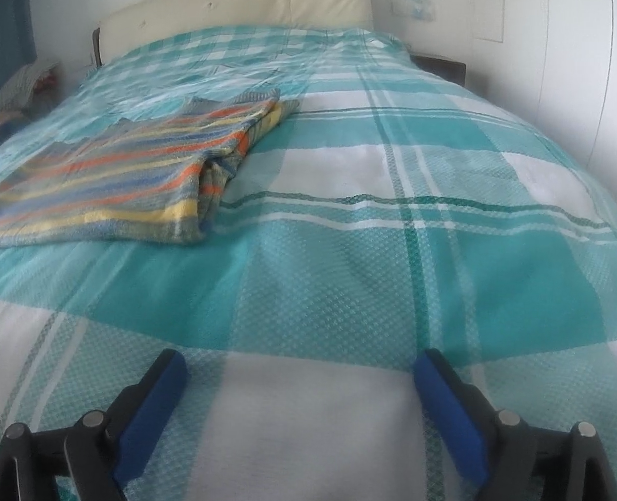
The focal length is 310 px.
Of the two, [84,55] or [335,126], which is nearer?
[335,126]

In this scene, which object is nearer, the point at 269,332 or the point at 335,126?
the point at 269,332

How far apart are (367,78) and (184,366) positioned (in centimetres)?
48.1

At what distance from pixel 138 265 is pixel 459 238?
164mm

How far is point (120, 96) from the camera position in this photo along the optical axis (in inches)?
33.00

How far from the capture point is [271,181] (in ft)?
0.648

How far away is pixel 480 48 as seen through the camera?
1302mm

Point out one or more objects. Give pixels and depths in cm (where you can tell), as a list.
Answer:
- garment [118,177]: 22.8 cm
- cream headboard [238,1]

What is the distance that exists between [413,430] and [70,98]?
2.032 metres

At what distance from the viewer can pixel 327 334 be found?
11.0cm

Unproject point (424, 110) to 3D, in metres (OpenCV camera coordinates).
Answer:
(0.121, -0.146, 0.285)

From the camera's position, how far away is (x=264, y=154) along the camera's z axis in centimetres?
23.5

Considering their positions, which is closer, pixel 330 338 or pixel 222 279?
pixel 330 338

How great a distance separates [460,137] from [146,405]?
280 mm

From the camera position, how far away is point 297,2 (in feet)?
3.963

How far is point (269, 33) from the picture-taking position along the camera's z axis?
119.0cm

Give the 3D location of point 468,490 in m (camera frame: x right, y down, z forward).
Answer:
(0.049, 0.070, 0.063)

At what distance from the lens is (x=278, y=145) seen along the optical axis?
246 mm
